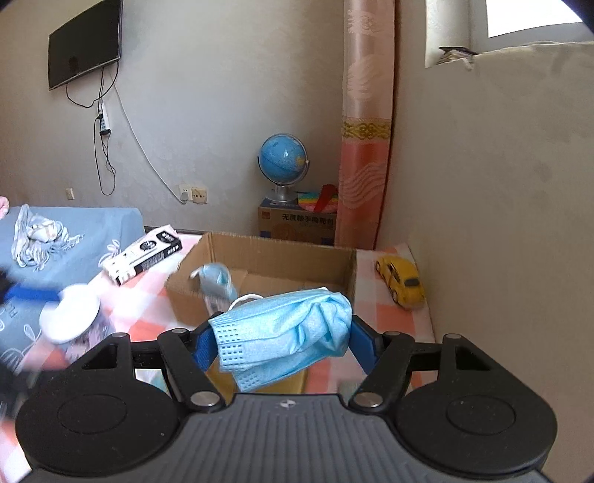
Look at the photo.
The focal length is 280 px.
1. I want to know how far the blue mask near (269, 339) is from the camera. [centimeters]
11.1 centimeters
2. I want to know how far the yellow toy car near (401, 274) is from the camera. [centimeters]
38.9 centimeters
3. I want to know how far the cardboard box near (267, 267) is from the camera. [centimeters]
42.4 centimeters
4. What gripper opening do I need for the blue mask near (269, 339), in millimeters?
37 millimeters
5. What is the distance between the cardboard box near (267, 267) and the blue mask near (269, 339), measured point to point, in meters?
0.314 meters
